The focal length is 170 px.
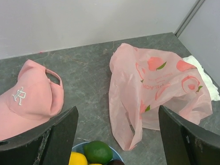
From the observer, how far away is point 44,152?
8.5cm

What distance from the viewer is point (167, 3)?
0.806m

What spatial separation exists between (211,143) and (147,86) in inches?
22.60

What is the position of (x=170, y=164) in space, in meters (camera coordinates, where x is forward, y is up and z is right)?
(0.112, -0.055, 0.041)

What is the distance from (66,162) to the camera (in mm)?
118

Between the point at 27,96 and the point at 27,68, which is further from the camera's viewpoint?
the point at 27,68

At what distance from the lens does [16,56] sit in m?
0.662

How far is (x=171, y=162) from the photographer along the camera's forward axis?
11.0cm

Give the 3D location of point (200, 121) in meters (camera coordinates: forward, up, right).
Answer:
(0.698, -0.166, 0.381)

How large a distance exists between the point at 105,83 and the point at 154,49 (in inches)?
9.84

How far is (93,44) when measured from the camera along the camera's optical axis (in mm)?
800

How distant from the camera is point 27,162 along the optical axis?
2.76 inches

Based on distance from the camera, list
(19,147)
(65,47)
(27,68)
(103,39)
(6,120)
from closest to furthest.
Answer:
(19,147) → (6,120) → (27,68) → (65,47) → (103,39)

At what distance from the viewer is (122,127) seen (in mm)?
560

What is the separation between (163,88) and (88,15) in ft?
1.271

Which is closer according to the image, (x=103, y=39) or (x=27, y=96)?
(x=27, y=96)

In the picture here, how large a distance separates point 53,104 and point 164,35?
74.6 centimetres
